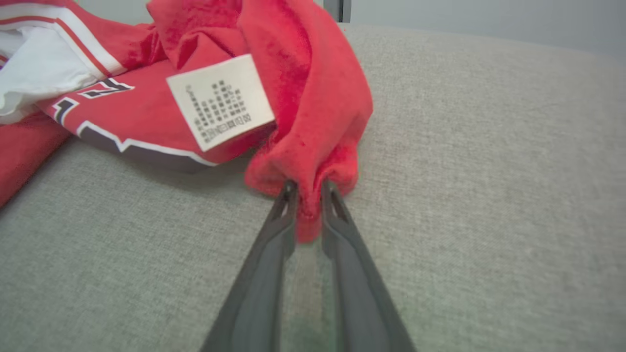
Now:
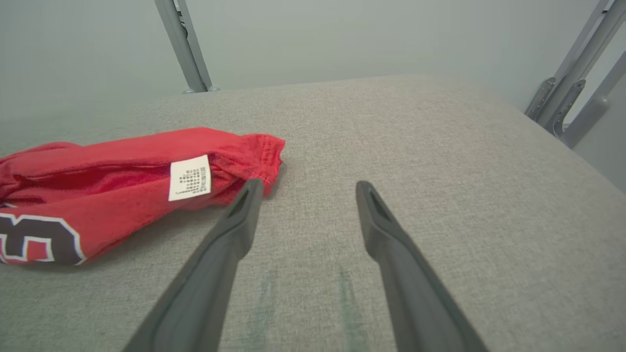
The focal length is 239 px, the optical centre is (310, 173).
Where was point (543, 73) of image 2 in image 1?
out of view
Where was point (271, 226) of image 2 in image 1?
[557, 269]
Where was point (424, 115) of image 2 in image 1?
out of view
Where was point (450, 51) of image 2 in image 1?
out of view
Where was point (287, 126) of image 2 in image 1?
[527, 96]
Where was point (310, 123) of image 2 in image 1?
[564, 102]
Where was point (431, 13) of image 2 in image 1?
out of view
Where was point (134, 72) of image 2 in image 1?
out of view
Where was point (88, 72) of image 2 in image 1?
out of view
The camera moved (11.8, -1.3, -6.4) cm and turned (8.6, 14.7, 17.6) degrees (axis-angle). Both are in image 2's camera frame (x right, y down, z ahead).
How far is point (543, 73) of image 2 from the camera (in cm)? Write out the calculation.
Match in image 1: out of view, so can't triangulate
Depth by eye ≈ 67.3 cm
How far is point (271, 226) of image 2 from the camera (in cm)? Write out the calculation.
Match in image 1: (557, 269)
Lens distortion: too large to triangulate
Depth by eye ≈ 18.0 cm
